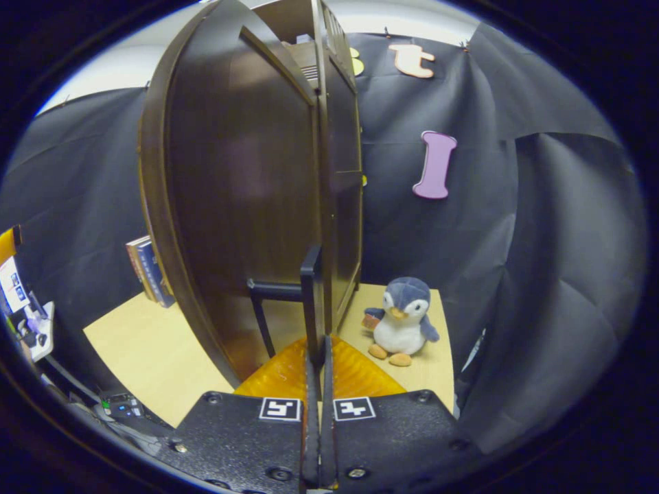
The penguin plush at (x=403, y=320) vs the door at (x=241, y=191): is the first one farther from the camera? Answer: Yes
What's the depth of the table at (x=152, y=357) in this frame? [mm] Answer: 226
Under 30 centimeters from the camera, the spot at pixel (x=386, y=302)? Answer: Yes
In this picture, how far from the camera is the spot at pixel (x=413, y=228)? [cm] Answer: 48.7
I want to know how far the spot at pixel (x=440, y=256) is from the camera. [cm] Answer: 49.8
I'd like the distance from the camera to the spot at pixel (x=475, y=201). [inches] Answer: 16.9
